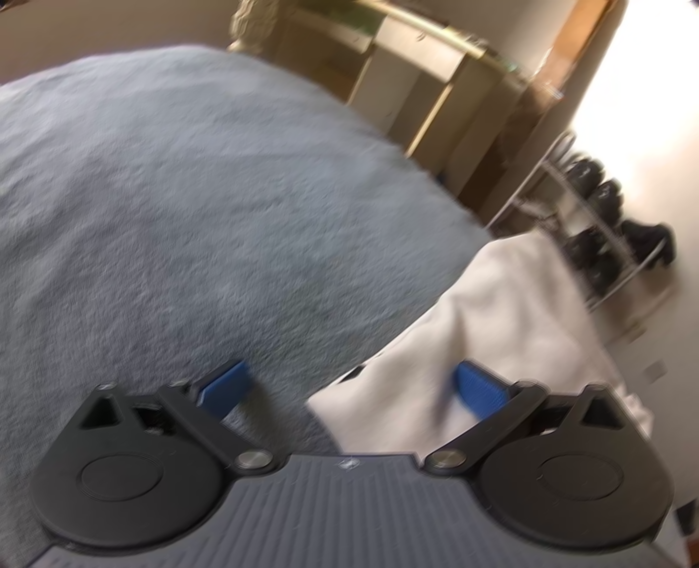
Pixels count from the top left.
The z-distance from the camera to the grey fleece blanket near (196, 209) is 20.3 cm.
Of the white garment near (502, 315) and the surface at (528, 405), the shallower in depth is the surface at (528, 405).
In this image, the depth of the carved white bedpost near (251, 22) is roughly 44.6 cm.
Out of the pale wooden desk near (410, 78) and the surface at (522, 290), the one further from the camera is the pale wooden desk near (410, 78).
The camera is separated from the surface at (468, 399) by 12.7 cm.
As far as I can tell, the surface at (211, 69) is 35.1 cm from the camera.
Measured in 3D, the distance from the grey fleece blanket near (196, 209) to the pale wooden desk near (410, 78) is 102.6 cm.
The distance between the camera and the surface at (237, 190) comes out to 23.0 cm.
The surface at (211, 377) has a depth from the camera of 11.2 cm.
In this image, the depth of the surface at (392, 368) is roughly 14.2 cm.
